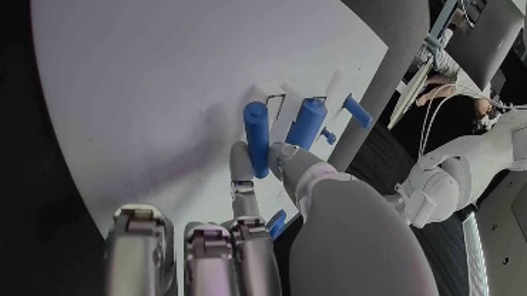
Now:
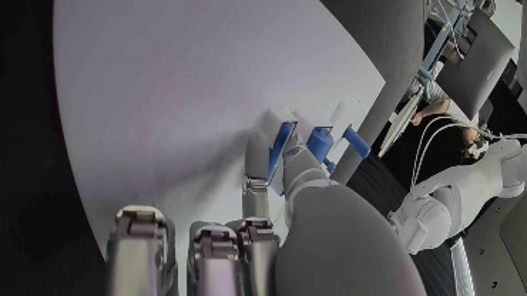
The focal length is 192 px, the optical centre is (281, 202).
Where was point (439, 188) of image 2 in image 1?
[447, 159]
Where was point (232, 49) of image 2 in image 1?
[209, 31]
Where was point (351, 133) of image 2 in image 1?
[352, 103]
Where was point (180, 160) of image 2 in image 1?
[168, 145]
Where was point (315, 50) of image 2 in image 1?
[301, 21]
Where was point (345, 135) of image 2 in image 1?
[345, 106]
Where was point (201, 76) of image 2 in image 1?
[179, 63]
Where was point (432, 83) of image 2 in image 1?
[441, 51]
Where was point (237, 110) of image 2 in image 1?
[221, 90]
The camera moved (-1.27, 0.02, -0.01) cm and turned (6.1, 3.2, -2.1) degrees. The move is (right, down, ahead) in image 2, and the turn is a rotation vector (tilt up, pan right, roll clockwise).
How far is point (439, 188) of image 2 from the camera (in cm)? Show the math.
In image 1: (447, 159)
Lens distortion: too large to triangulate
Depth by eye ≈ 32.3 cm
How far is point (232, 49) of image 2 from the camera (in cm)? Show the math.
In image 1: (209, 31)
Lens distortion: too large to triangulate
Depth by eye ≈ 7.5 cm
